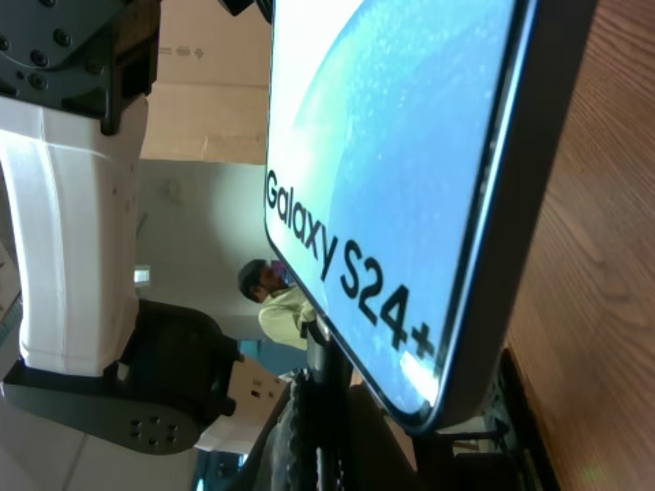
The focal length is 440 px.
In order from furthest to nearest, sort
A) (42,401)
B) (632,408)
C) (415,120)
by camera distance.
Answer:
(632,408), (42,401), (415,120)

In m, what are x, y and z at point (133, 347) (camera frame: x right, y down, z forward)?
(-0.137, 0.072, 0.316)

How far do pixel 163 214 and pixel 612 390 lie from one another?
14.414ft

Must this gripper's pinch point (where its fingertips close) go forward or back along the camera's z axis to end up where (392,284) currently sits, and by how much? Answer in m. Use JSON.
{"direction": "back", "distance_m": 0.037}

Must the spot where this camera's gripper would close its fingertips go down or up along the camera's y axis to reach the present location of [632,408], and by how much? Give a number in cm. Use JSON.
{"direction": "down", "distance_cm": 8.8}

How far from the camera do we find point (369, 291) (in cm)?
6.3

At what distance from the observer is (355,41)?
0.208 feet

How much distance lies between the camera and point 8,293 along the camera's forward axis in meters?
3.631

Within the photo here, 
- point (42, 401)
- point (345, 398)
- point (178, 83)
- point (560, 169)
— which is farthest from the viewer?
point (178, 83)

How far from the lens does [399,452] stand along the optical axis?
0.213 feet

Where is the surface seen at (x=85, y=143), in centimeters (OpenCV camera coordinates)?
(-11.2, -4.7, 20.8)

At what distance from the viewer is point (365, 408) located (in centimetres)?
7.9

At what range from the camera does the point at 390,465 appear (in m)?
0.061

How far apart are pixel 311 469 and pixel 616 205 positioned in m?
0.381

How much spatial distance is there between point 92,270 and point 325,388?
0.693ft

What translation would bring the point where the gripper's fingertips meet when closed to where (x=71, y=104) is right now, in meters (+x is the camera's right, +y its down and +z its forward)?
(-0.117, -0.097, 0.104)

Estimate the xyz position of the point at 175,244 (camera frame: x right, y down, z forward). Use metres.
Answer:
(-1.476, -0.007, 4.356)

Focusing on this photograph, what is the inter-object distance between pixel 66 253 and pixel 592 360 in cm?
40.1

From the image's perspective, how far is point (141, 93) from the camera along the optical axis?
227mm

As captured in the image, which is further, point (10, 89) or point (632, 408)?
point (632, 408)

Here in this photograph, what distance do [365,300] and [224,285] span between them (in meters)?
4.392

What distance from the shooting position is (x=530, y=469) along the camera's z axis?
434 mm

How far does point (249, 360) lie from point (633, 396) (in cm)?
29.7

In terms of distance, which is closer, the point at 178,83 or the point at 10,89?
the point at 10,89

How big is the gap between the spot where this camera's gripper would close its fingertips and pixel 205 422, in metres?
0.251

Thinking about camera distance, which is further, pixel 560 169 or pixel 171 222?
pixel 171 222

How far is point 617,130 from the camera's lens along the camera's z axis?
354mm
